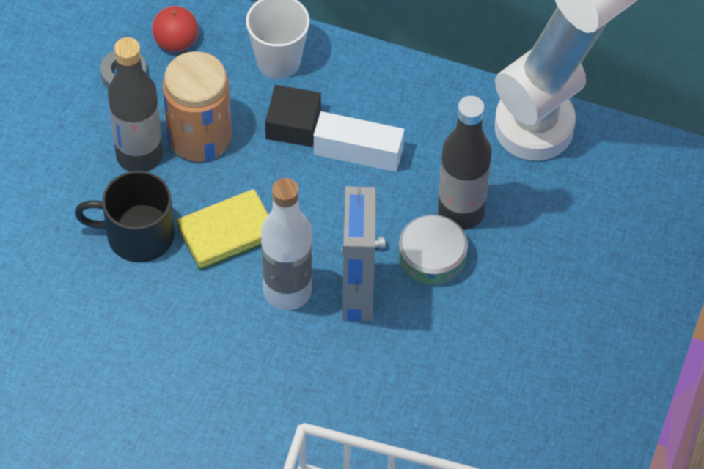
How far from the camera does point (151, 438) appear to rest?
288.4 centimetres

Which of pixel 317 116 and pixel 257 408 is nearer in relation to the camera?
pixel 257 408

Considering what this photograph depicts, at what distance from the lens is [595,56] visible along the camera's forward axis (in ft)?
11.857

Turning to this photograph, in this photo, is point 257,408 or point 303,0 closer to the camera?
point 257,408

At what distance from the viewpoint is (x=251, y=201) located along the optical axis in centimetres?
303.0

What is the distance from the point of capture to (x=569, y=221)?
304.8cm

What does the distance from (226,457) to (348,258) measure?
279 millimetres

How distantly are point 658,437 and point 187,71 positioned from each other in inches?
28.68

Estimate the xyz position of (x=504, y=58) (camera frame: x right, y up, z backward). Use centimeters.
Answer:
(23.2, 26.8, -369.9)

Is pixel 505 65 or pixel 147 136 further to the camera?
pixel 505 65

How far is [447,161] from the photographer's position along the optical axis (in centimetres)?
292.8

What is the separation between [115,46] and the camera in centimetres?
289.7

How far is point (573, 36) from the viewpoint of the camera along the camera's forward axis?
2.838 metres

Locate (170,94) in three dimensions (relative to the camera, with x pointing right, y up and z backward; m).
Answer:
(-0.223, 0.173, -2.985)

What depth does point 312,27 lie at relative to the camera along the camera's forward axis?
10.500 feet

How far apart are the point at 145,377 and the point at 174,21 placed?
494 millimetres

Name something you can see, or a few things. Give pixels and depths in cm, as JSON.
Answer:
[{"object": "sponge", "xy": [224, 229], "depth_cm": 300.8}, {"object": "block", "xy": [358, 141], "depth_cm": 305.5}]

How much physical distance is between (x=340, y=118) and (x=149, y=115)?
0.827 feet
